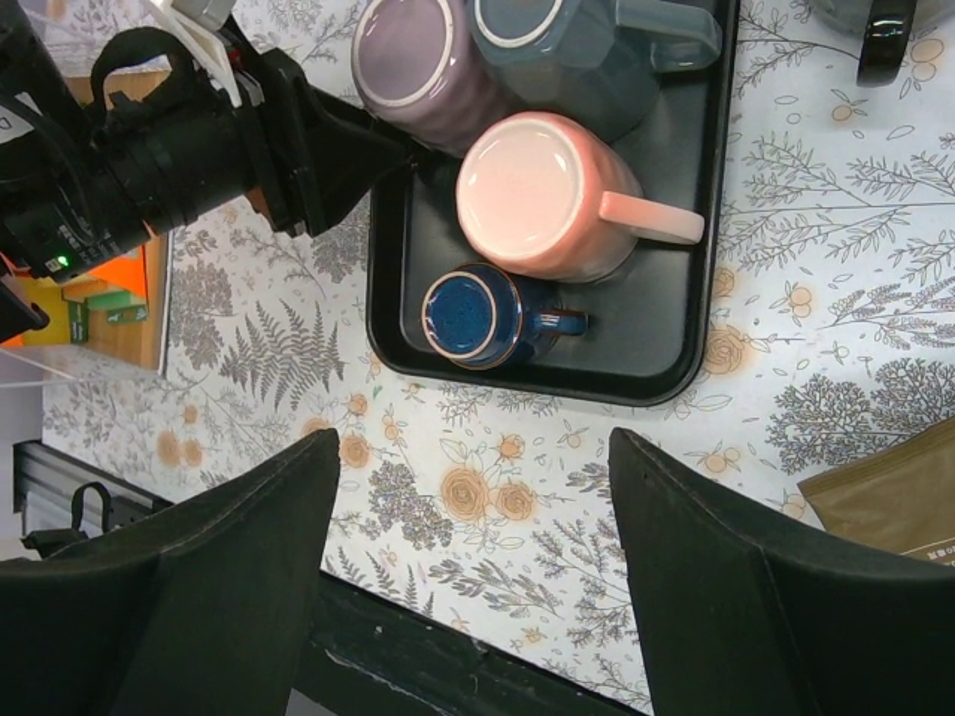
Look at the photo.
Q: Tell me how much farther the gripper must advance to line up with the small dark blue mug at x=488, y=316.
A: 5.8 inches ahead.
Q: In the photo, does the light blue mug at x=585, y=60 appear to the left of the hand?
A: no
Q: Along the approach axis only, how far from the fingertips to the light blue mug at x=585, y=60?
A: It's 8.3 inches.
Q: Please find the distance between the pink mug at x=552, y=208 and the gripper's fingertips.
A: The gap is 7.0 inches.
